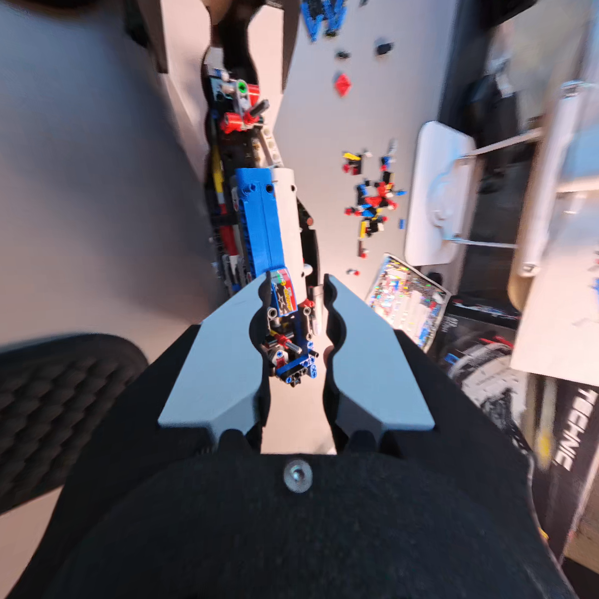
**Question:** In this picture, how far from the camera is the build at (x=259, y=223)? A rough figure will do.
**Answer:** Roughly 163 mm

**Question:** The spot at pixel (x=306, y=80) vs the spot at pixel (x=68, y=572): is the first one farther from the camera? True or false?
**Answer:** True

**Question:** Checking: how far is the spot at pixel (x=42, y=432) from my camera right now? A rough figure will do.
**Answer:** Roughly 204 mm

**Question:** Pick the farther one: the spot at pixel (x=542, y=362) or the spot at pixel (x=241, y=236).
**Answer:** The spot at pixel (x=542, y=362)

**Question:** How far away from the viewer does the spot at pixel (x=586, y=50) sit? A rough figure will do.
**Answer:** Roughly 258 mm

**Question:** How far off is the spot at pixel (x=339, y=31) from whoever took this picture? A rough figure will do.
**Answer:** Roughly 287 mm

